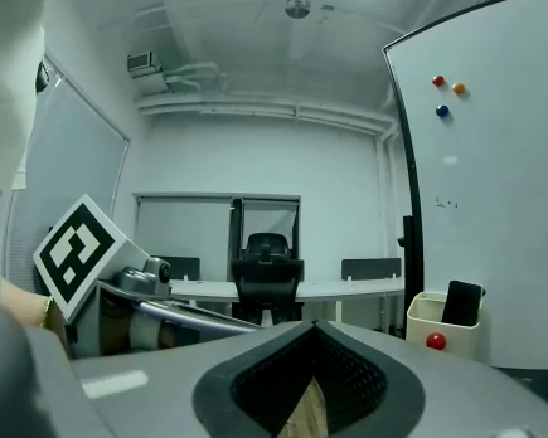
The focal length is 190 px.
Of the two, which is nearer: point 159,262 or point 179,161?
point 159,262

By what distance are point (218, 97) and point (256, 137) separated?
68.3cm

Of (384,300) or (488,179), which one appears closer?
(488,179)

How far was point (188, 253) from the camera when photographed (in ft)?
7.46

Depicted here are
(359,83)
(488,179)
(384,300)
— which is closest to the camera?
(488,179)

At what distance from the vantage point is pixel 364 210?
2.27 m

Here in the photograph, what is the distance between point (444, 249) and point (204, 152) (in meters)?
2.65

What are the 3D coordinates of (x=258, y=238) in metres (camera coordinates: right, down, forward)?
(-0.115, 0.145, 1.434)

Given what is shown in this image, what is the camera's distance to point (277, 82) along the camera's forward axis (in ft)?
7.73

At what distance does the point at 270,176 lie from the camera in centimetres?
236.8

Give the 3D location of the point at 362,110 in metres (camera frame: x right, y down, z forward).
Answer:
(1.061, -1.424, 2.085)

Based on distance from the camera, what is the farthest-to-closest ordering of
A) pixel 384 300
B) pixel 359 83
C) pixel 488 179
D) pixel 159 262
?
pixel 359 83 > pixel 384 300 > pixel 488 179 > pixel 159 262

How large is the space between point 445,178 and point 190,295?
5.737 ft

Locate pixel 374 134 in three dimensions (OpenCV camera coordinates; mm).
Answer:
(1397, -1265, 2375)

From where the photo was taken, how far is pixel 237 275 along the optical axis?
1.42 metres

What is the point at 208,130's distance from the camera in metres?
2.48

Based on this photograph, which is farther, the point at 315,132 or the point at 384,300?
the point at 315,132

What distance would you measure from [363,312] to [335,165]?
1927 mm

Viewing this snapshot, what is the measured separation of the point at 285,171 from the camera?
2375 millimetres

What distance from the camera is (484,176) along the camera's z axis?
8.59 inches

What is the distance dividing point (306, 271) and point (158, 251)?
6.087 ft

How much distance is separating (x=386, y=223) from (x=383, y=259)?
50.4cm

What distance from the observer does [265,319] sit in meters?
1.34
